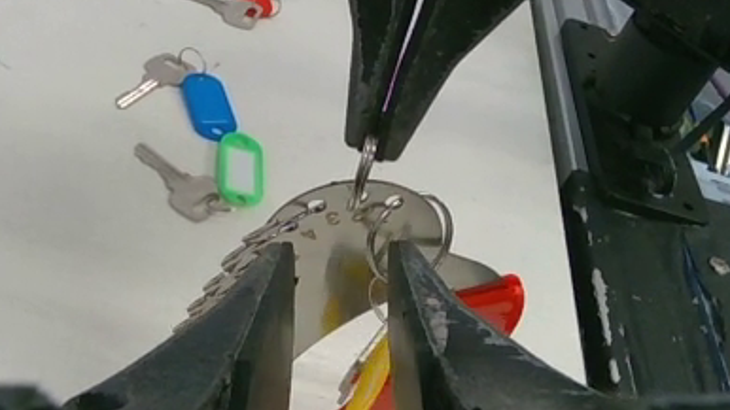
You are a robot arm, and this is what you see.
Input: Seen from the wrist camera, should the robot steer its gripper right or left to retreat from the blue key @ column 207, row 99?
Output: Right
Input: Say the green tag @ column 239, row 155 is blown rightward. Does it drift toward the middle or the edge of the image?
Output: The middle
